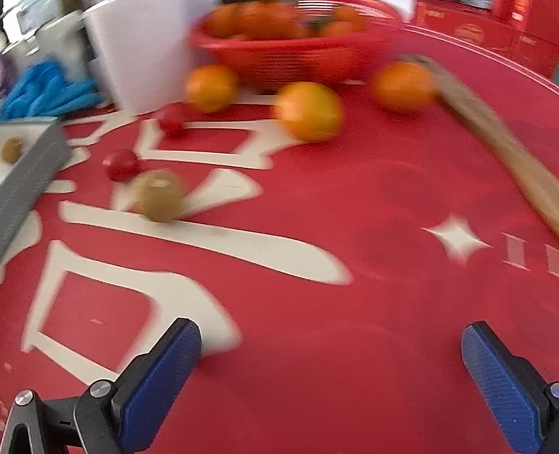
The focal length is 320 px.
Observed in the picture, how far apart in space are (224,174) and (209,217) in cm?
3.0

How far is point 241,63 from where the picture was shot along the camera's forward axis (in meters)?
0.187

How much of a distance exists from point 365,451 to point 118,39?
27.0 cm

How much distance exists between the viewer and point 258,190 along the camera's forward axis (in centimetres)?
16.0

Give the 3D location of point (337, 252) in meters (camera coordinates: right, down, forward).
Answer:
(0.025, 0.011, 0.133)

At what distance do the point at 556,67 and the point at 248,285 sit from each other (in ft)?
4.767

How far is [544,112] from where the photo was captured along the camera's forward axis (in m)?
0.188

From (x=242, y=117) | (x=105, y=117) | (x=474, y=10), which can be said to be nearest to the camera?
(x=242, y=117)

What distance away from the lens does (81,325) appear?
0.126 meters

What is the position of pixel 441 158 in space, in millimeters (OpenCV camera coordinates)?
(92, -40, 161)

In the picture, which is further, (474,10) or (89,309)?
(474,10)

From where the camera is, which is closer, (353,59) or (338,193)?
(338,193)

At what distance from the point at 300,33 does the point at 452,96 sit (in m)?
0.120

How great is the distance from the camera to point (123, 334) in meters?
0.122

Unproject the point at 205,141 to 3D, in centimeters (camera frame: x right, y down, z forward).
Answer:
(-4.8, -5.3, 19.2)

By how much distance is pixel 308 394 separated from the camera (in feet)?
0.329

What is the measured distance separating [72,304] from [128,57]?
16.9cm

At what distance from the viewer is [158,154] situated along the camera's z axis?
0.191 m

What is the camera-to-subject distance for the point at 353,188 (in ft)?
0.504

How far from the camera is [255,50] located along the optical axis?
16.3cm

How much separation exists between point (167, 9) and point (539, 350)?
292 millimetres

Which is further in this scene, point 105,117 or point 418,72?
point 105,117

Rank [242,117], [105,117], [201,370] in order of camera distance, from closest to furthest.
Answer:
[201,370] < [242,117] < [105,117]
